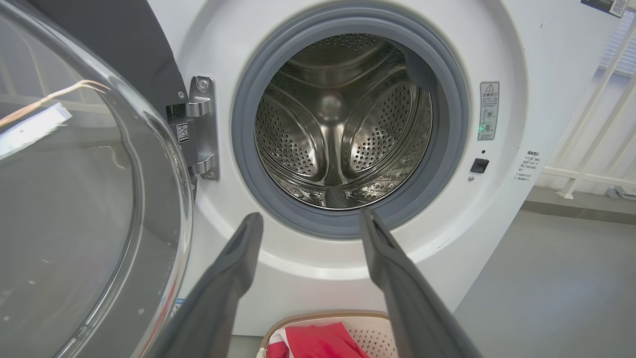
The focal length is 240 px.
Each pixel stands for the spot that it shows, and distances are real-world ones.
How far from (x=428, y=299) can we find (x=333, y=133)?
0.621 meters

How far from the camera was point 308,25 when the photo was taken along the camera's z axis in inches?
10.93

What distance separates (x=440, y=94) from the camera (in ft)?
1.098

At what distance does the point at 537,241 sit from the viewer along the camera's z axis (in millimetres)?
1022

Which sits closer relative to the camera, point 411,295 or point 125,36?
point 411,295

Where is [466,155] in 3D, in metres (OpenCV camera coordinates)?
(0.225, -0.025, 0.360)

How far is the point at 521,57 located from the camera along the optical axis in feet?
0.938

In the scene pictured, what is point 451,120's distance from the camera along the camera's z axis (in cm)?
33.3

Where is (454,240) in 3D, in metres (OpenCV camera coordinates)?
(0.231, 0.116, 0.403)

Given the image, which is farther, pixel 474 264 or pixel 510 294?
pixel 510 294

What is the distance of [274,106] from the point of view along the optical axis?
617mm

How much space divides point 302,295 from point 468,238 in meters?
0.309

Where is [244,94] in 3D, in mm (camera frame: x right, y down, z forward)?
(-91, -97, 303)

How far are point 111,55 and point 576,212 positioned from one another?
173.0cm

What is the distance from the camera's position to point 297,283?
432mm

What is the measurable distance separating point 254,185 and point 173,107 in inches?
6.03

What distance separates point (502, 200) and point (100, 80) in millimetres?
489

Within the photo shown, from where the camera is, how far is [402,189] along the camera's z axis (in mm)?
434

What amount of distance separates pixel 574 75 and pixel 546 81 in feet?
0.130

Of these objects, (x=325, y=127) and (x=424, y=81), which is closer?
(x=424, y=81)

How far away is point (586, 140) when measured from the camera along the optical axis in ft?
3.495

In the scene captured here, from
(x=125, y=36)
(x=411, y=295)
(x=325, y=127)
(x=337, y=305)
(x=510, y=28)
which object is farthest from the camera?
(x=325, y=127)

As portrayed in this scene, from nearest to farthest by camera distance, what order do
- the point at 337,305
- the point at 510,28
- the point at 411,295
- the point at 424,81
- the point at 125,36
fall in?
1. the point at 411,295
2. the point at 125,36
3. the point at 510,28
4. the point at 424,81
5. the point at 337,305
